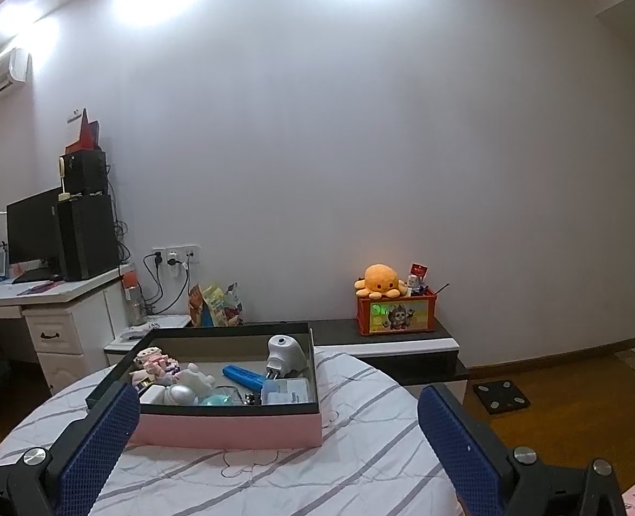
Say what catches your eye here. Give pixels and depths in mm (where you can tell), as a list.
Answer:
- clear case (290, 390)
- scale (500, 397): 1397 mm
- striped white cloth (262, 505): 234 mm
- red box (394, 308): 1339 mm
- silver ball (182, 395): 354 mm
- blue bar (244, 376): 443 mm

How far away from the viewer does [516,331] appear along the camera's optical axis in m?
1.604

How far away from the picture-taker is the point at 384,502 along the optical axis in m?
0.234

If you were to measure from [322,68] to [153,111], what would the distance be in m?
0.838

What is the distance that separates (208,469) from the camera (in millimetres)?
279

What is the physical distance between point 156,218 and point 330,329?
0.986m

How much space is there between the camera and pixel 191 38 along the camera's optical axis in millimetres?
1339

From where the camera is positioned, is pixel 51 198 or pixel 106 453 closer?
pixel 106 453

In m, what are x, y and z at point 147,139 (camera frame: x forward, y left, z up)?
(1.420, 0.813, 0.609)

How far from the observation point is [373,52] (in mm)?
1374

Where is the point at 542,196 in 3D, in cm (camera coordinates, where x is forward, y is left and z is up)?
(148.6, -122.6, 35.9)

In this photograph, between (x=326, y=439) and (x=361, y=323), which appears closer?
(x=326, y=439)

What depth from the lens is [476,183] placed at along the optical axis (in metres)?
1.481

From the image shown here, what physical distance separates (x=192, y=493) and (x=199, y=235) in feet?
4.506

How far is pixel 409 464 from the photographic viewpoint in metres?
0.280

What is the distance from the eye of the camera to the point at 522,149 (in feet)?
4.755

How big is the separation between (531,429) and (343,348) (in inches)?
38.94

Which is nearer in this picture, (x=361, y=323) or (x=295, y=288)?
(x=361, y=323)
